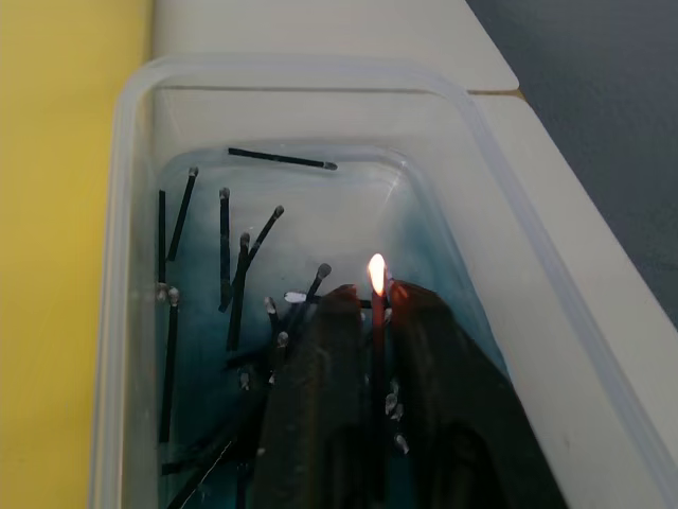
point (413, 352) vs point (572, 189) farther - Point (572, 189).
point (298, 365) depth estimate - 2.7 in.
the burning match at (376, 318) distance to camera - 3.3 in.
the burning match at (376, 318) ↔ point (213, 257) distance - 3.6 in.
which nearer point (211, 350) or point (411, 298) - Point (411, 298).
range to point (213, 257) - 6.2 in.
point (217, 317) camera distance - 5.8 in.
